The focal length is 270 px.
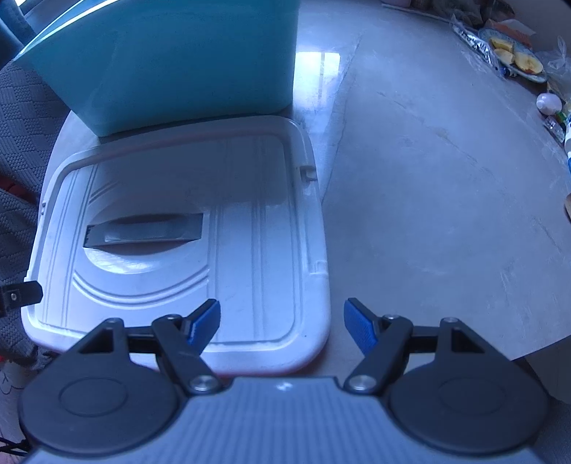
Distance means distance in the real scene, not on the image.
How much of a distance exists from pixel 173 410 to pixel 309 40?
0.48 m

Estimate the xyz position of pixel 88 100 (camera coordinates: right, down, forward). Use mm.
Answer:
(-221, -151, 219)

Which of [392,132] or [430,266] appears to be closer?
[430,266]

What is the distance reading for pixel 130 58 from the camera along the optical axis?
7.16 inches

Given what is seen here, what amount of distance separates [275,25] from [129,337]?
23.1 cm

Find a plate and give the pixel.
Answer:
(515,56)

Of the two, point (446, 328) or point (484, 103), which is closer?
point (446, 328)

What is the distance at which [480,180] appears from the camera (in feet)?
0.83

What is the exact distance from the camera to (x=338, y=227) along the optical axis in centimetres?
23.3

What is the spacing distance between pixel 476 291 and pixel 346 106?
0.25m

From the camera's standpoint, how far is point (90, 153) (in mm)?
262

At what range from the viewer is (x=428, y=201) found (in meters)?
0.24

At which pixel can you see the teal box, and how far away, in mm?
[170,60], 196 mm

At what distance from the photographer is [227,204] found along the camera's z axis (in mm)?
230

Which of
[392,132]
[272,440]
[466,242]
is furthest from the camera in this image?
[392,132]

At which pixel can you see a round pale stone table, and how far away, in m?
(432,194), 0.245 m

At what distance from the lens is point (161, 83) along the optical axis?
0.22m

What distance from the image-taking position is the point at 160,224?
225 millimetres

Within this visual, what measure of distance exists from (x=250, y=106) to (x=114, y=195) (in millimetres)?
171

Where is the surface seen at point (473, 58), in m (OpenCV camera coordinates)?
(0.389, -0.365, 0.375)
